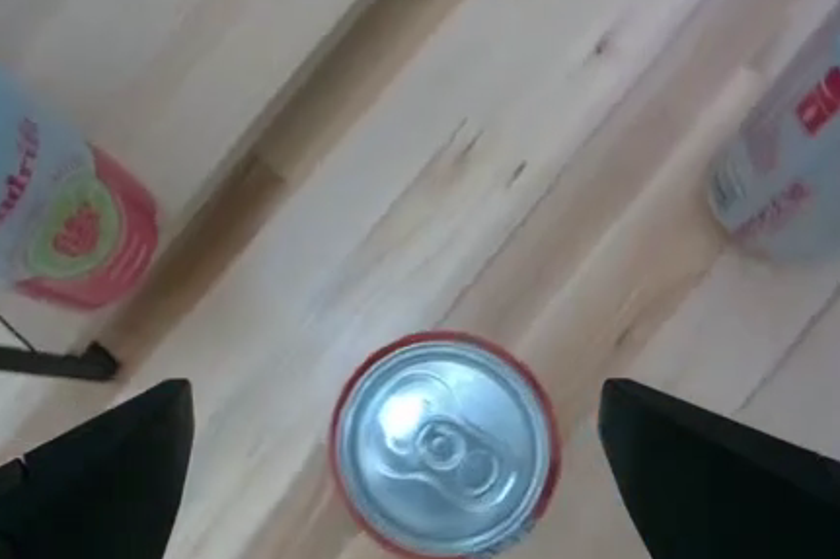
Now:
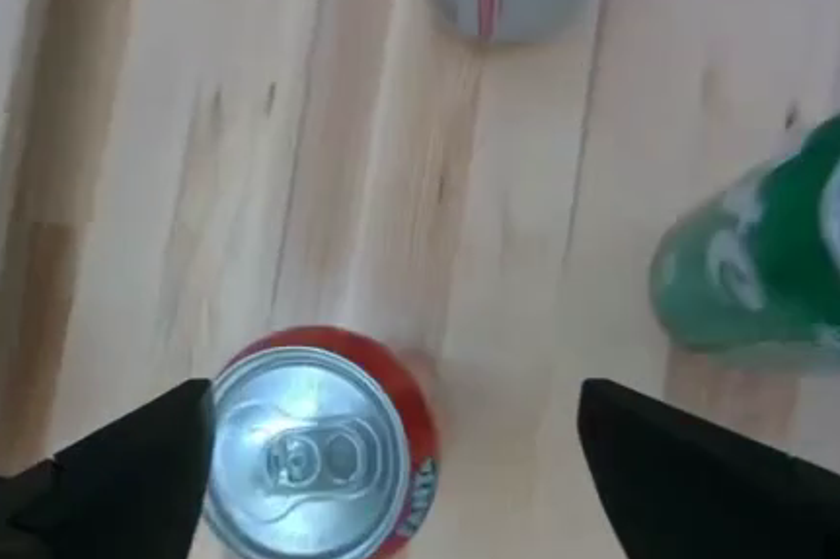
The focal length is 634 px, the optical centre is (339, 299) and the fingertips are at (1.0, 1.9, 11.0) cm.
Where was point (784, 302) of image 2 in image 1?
out of view
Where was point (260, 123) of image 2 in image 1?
[496, 190]
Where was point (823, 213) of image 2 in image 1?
out of view
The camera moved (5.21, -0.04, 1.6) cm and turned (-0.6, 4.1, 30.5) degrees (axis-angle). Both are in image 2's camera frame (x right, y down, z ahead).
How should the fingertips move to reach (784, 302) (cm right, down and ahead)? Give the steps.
In image 1: out of view, so can't triangulate
Depth by eye: about 14.8 cm
Right of the camera = (x - centre x) * depth / focal length = (784 - 339) * 14.8 / 634 = 10.4 cm
Down from the camera = (y - centre y) * depth / focal length = (302 - 299) * 14.8 / 634 = 0.1 cm
Offset = (right, down, depth) - fingertips = (10.4, 0.1, 14.8) - (1.0, 1.9, 11.0) = (9.4, -1.8, 3.8) cm
Between the fingers? no
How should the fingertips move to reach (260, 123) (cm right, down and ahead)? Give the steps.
In image 1: (496, 190)
Lens distortion: small
Corrected for the turn = (496, 190) rotated by (0.6, -4.1, -30.5) degrees = (373, 132)
Disparity in x = 373 - 260 = 113 px
Pixels from centre = 373 - 339 = 34 px
Depth = (focal length * move right - pixels from centre * move ahead) / disparity = (634 * 5.21 - 34 * 1.6) / 113 = (3303.14 - 54.4) / 113 = 3248.74 / 113 = 28.7 cm
Right of the camera = (x - centre x) * depth / focal length = (260 - 339) * 28.7 / 634 = -3.6 cm
Down from the camera = (y - centre y) * depth / focal length = (123 - 299) * 28.7 / 634 = -8.0 cm
Offset = (right, down, depth) - fingertips = (-3.6, -8.0, 28.7) - (1.0, 1.9, 11.0) = (-4.6, -9.9, 17.7) cm
Between the fingers? no
